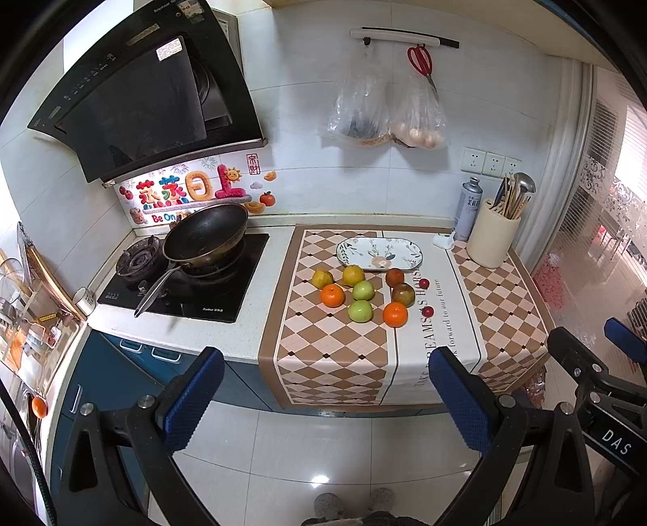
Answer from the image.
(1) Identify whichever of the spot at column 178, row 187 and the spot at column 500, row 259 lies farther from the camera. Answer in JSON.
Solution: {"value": "spot at column 178, row 187"}
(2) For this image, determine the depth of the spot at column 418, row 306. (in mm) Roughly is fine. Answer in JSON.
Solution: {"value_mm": 651}
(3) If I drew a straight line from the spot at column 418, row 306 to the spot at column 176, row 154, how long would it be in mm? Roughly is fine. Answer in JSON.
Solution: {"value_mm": 919}
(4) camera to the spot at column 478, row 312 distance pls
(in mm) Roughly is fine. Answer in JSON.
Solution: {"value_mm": 615}
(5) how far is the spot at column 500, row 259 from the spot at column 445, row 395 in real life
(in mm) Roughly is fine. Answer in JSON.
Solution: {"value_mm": 833}
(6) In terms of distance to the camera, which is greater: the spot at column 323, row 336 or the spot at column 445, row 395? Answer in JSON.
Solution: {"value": "spot at column 323, row 336"}
